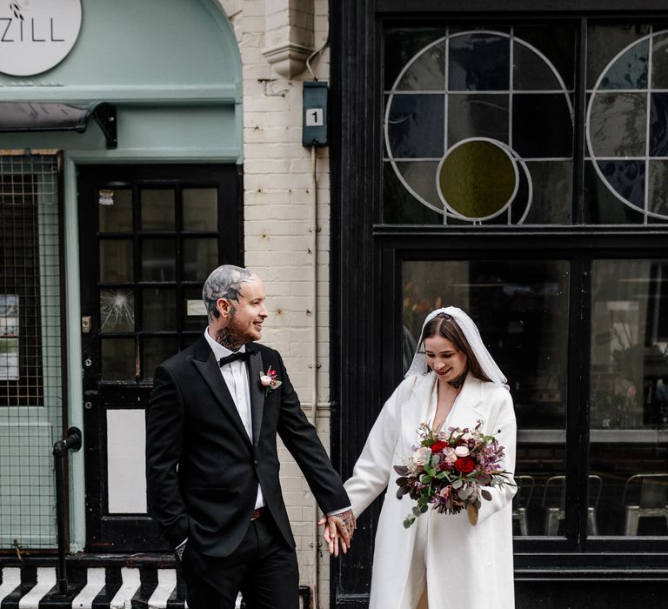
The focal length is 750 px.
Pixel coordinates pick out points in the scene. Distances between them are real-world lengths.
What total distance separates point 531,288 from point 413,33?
1819mm

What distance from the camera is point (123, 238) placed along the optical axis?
5.37m

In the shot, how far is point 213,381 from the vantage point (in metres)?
3.09

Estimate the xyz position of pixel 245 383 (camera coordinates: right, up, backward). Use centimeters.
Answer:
(-38, -34, -323)

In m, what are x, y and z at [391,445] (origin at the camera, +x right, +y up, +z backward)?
(0.27, -0.66, -3.53)

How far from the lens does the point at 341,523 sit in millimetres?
3336

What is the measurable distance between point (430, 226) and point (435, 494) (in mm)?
2195

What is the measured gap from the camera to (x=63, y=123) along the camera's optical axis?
490 cm

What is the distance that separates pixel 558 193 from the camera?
4859mm

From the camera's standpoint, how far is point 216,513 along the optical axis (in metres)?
3.08

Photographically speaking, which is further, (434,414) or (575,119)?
(575,119)

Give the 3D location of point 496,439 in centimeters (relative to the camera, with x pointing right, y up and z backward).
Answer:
(68, -57, -315)

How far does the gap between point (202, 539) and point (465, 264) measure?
2646mm

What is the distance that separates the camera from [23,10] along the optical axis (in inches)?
206

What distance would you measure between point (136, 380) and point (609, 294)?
3304 mm

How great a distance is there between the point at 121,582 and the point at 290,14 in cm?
393

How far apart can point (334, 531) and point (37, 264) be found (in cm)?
320

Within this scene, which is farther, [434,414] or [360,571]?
[360,571]

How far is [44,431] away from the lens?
5.38 m

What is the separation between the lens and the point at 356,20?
473 cm
